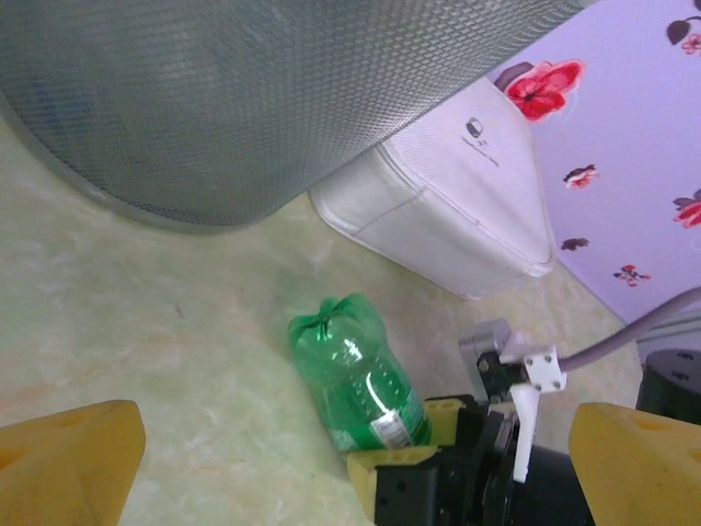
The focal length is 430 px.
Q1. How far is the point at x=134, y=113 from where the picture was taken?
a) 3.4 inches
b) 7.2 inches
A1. b) 7.2 inches

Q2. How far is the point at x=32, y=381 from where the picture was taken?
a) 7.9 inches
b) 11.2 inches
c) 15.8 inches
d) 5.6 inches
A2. a) 7.9 inches

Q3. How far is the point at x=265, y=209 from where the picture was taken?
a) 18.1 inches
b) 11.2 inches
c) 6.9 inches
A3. b) 11.2 inches

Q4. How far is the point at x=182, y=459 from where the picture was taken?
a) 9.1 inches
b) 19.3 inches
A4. a) 9.1 inches

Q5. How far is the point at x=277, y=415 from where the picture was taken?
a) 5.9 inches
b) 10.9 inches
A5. b) 10.9 inches

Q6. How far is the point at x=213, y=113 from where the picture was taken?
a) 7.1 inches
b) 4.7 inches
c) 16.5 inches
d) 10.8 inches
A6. a) 7.1 inches

